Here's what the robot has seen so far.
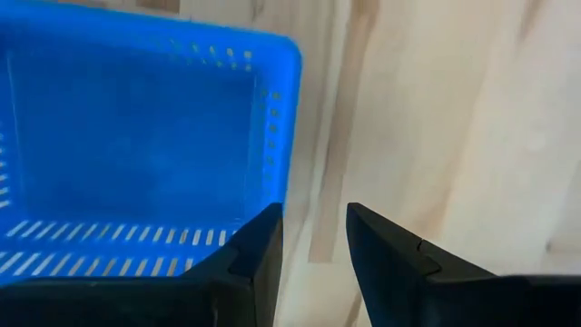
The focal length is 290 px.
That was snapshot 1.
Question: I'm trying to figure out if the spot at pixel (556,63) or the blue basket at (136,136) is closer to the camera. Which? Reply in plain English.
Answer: The blue basket at (136,136) is nearer the lens.

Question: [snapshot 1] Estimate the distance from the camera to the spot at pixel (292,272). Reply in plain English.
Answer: Around 21.4 centimetres.

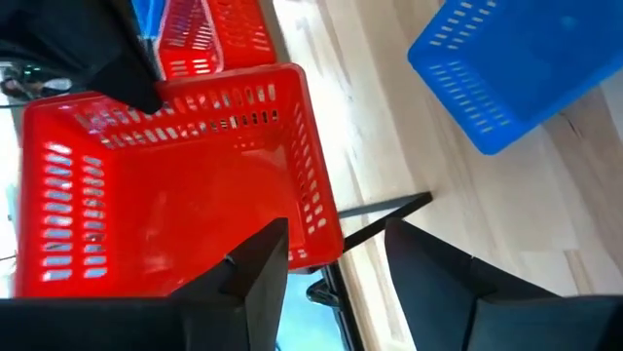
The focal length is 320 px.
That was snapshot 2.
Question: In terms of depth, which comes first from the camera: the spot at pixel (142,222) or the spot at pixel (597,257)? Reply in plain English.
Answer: The spot at pixel (142,222) is closest.

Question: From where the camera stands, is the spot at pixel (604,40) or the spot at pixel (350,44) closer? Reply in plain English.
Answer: The nearer one is the spot at pixel (604,40).

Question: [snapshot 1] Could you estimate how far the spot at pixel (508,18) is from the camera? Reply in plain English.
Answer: Around 17.8 centimetres.

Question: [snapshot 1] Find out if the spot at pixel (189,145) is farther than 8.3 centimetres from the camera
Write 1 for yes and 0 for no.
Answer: 1

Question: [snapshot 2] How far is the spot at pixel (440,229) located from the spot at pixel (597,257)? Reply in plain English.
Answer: The distance is about 13.2 centimetres.

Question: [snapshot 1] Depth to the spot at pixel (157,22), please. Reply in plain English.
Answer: Maybe 12.3 centimetres.

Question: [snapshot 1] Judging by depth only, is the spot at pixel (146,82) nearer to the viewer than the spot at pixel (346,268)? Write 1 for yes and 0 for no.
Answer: 1

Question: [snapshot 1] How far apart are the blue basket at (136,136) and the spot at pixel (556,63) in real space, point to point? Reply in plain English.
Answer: Roughly 26.6 centimetres.

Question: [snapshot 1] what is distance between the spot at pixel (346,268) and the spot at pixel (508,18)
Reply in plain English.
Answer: approx 19.5 centimetres

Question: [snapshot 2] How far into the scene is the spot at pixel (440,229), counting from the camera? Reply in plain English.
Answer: Roughly 34.9 centimetres.

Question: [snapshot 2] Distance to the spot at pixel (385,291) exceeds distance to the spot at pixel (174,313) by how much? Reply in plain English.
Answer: Around 40.1 centimetres, I think.

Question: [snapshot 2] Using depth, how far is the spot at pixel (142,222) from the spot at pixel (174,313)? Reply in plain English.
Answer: Roughly 19.1 centimetres.

